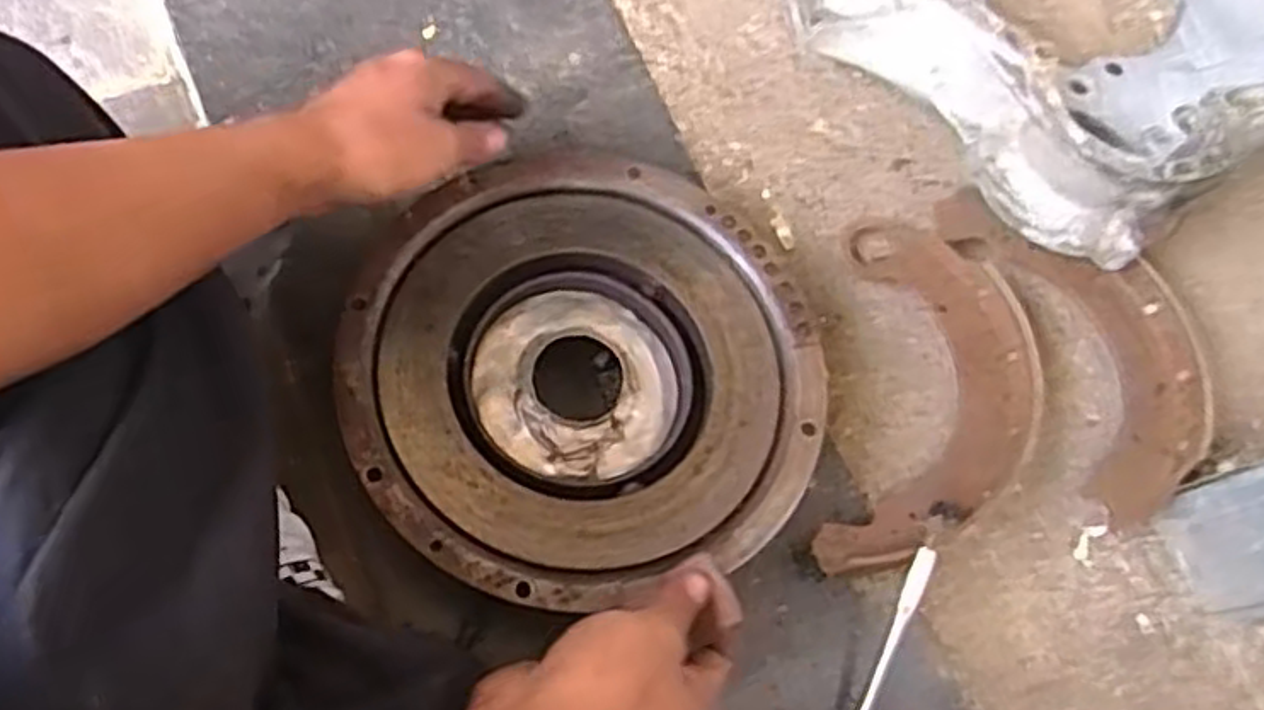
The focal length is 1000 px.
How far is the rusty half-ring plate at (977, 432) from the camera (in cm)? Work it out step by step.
Opposite edges: (922, 229), (883, 569)
Actual span across the view: about 20.6 cm
Span in the image = sqrt((922 - 883)^2 + (569 - 229)^2) = 342 px
Depth = focal length * actual span / span in the image = 1000 * 20.6 / 342 = 60.2 cm
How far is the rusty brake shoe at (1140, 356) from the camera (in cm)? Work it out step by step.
Opposite edges: (962, 190), (1149, 518)
Actual span across the view: about 23.3 cm
Span in the image = sqrt((1149 - 962)^2 + (518 - 190)^2) = 378 px
Depth = focal length * actual span / span in the image = 1000 * 23.3 / 378 = 61.6 cm
